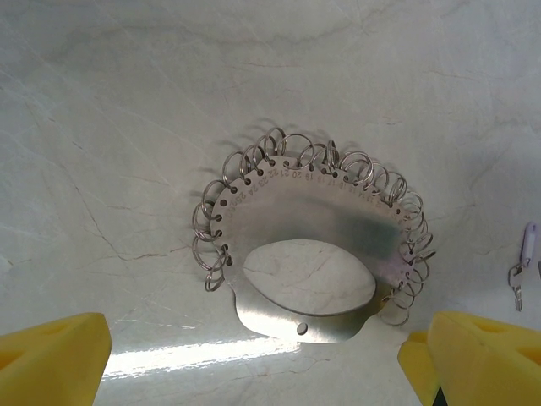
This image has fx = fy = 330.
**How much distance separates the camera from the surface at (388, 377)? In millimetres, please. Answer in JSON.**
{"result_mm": 269}

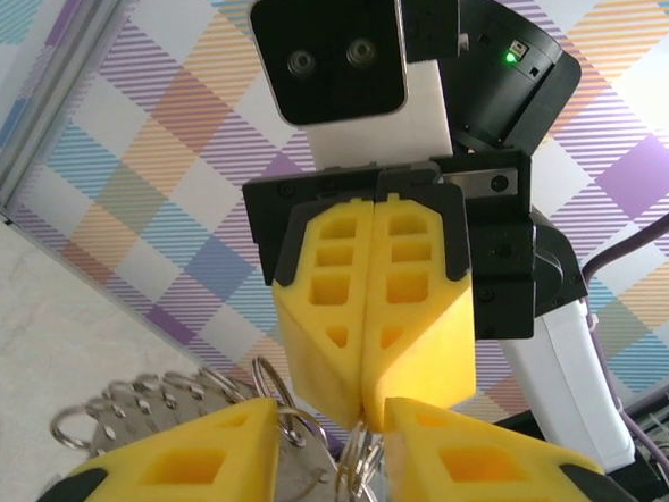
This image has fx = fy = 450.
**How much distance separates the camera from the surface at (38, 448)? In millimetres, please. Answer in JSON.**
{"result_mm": 471}

